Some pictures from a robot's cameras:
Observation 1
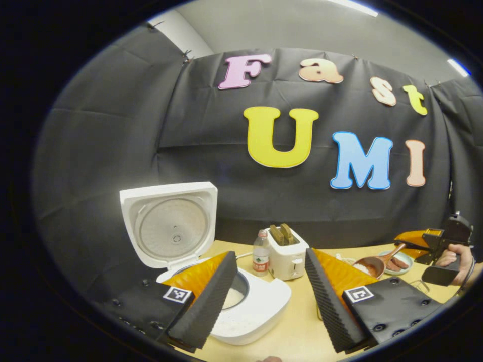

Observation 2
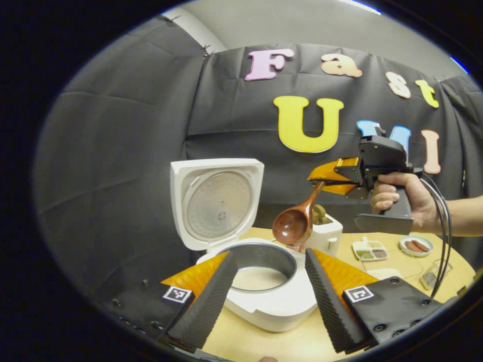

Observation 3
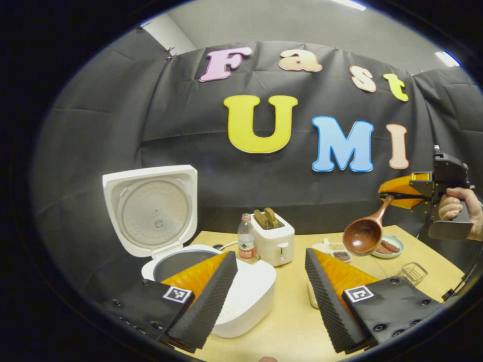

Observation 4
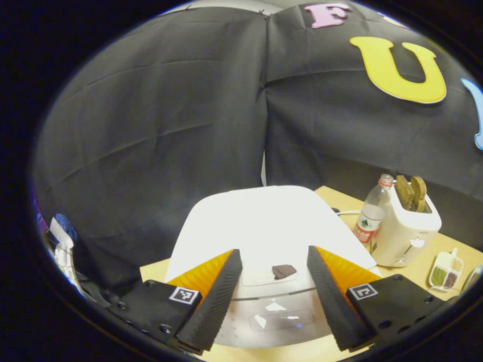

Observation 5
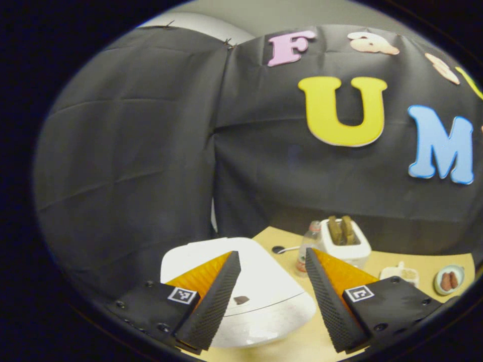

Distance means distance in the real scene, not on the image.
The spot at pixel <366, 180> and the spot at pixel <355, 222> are 16.2cm apart.
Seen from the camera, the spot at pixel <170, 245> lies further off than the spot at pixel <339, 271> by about 54.4cm.
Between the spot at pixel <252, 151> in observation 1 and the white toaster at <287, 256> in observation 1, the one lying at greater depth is the spot at pixel <252, 151> in observation 1.
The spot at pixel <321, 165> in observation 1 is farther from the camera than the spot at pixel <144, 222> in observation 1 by 39.3cm.
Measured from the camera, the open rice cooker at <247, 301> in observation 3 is 20.6cm away.
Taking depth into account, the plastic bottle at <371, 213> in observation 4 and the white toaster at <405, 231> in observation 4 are 9.6cm apart.
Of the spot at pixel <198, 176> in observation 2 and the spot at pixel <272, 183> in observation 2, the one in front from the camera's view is the spot at pixel <198, 176> in observation 2.
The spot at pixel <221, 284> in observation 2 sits 9.8cm from the camera.
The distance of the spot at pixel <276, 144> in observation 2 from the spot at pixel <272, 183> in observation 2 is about 23.3cm.
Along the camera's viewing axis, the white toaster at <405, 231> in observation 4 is 16.7cm out.
